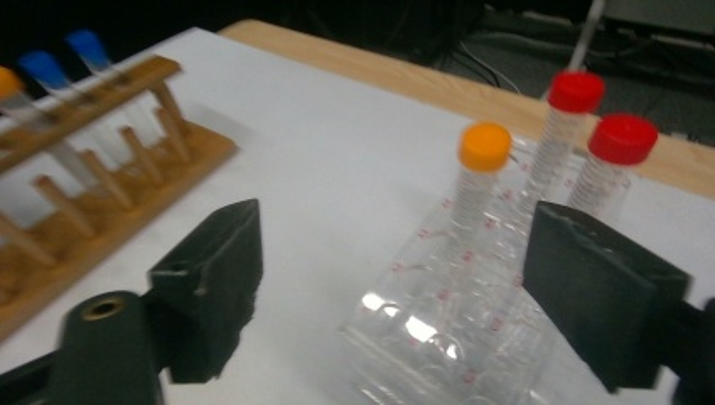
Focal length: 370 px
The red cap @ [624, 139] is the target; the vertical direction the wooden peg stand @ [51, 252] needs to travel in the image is up.
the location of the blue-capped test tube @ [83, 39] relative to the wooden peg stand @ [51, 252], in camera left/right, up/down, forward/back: 2.9 cm to the right, 15.0 cm up and 0.8 cm back
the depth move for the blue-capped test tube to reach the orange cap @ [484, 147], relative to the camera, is closer
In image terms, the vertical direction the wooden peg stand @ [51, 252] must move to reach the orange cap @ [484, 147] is up.
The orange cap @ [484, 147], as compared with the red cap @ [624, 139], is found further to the left in the image.
